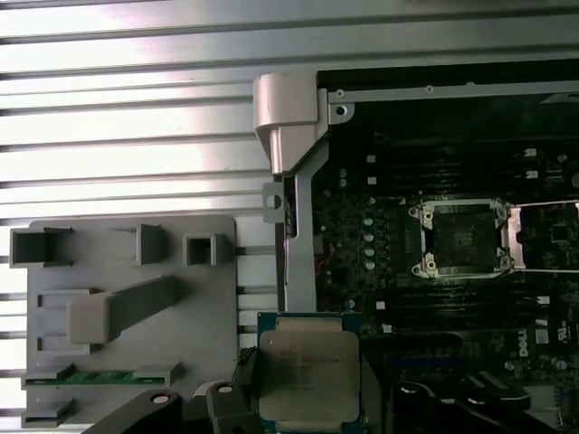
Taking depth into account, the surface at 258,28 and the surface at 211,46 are 5.4 centimetres apart.
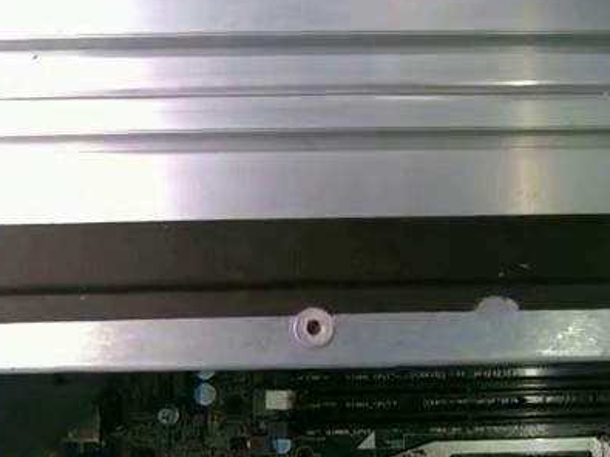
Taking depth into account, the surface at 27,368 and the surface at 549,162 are 23.0 centimetres apart.
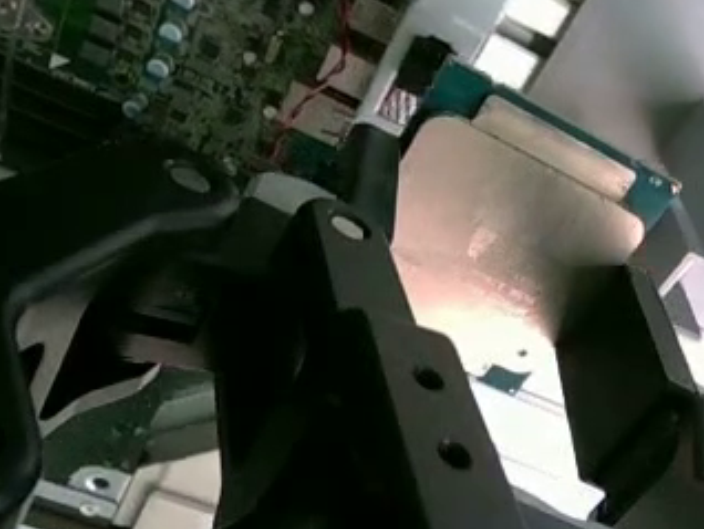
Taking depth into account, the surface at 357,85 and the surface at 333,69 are 1.0 centimetres apart.
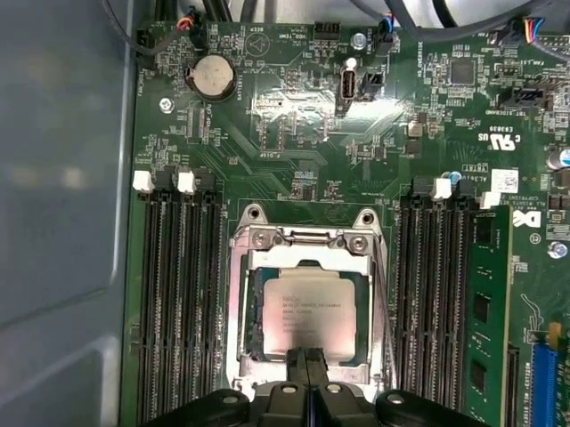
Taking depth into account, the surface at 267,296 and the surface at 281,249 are 2.3 centimetres apart.
